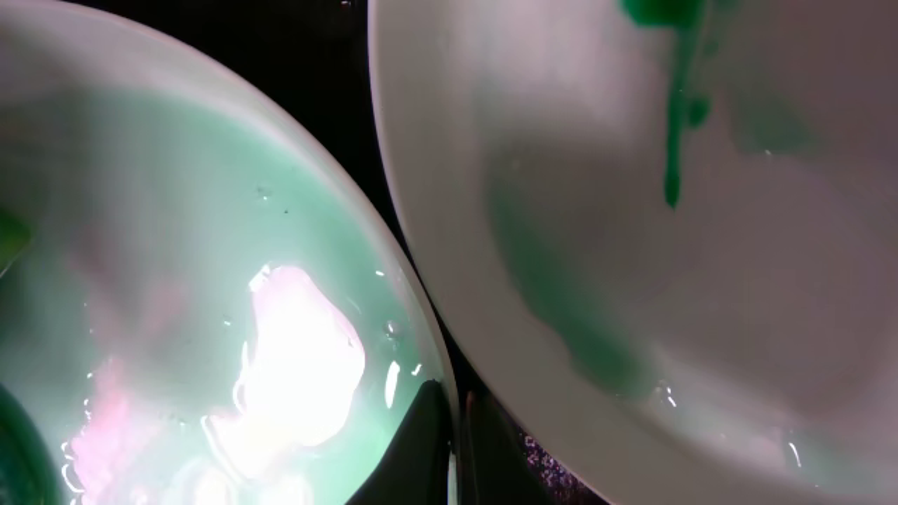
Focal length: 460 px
Projected onto the approach axis, the distance from the fingertips to the plate located at 211,281 comes to 2.1 cm.
In the plane at right angles to the fingers, the tool must move to align with the plate located at 211,281 by 5.5 cm to the left and 2.1 cm up.
